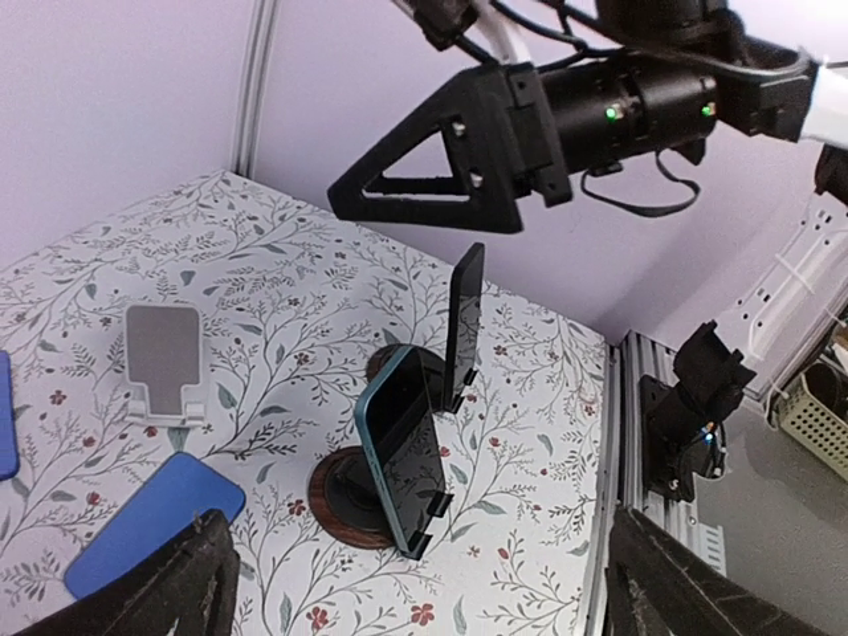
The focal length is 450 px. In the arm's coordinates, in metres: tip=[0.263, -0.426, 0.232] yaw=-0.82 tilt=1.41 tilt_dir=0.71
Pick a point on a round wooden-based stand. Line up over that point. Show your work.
Round wooden-based stand: at (347, 494)
Spot straight below the gripper: below the image
Offset right in the image ≈ 0.002 m
Offset up in the image ≈ 0.135 m
Image right, in the arm's axes = (cos(yaw), sin(yaw)) = (cos(-0.82), sin(-0.82)) = (0.682, -0.731)
Image up, in the arm's axes = (-sin(yaw), cos(yaw)) = (0.731, 0.682)
Move = offset right · image right + offset up · image up = 0.002 · (0.682, -0.731) + 0.135 · (0.731, 0.682) = (0.100, 0.091) m
New position = tip + move = (0.263, -0.426) + (0.100, 0.091) = (0.363, -0.335) m
Distance to move = √(0.100² + 0.091²) = 0.135 m
Lined up before moving (within 0.02 m)? 0.135 ≥ 0.02, so no
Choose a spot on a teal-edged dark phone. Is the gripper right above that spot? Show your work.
Teal-edged dark phone: at (404, 452)
Spot straight below the gripper: below the image
Offset right in the image ≈ 0.027 m
Offset up in the image ≈ 0.128 m
Image right, in the arm's axes = (cos(yaw), sin(yaw)) = (cos(-0.82), sin(-0.82)) = (0.682, -0.731)
Image up, in the arm's axes = (-sin(yaw), cos(yaw)) = (0.731, 0.682)
Move = offset right · image right + offset up · image up = 0.027 · (0.682, -0.731) + 0.128 · (0.731, 0.682) = (0.112, 0.068) m
New position = tip + move = (0.263, -0.426) + (0.112, 0.068) = (0.375, -0.358) m
Distance to move = √(0.112² + 0.068²) = 0.131 m
Lined up (within 0.02 m)? 0.131 ≥ 0.02, so no
